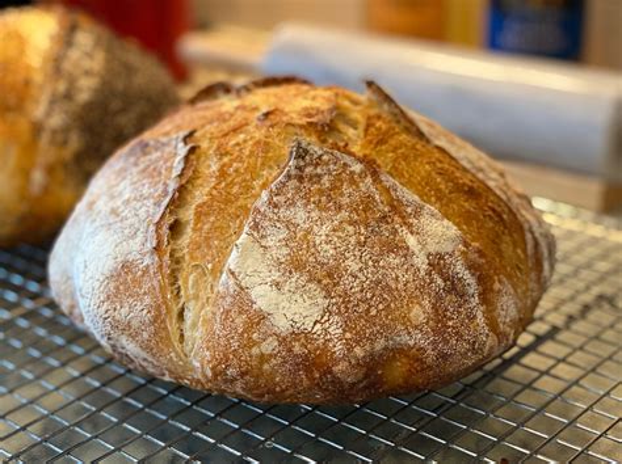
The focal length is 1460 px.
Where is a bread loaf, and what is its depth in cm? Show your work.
Location: (302, 247)
Endpoints: (58, 243), (550, 254)
Span in the image = sqrt((550 - 58)**2 + (254 - 243)**2) = 492 px
Real span ~ 22.5 cm
Depth = focal length * real span / span in the image = 1460 * 22.5 / 492 = 66.8 cm
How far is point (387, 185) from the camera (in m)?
0.67
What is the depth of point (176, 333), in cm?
66.0
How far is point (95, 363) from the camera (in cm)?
73.7
